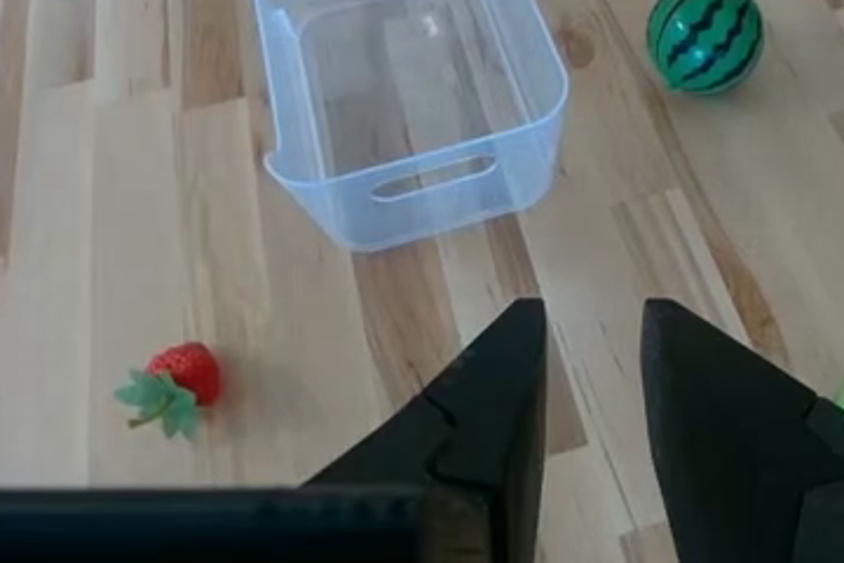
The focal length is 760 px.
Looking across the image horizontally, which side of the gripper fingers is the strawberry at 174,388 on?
left
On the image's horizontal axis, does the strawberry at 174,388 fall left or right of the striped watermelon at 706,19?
left
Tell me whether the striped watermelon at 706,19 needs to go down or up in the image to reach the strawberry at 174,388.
down
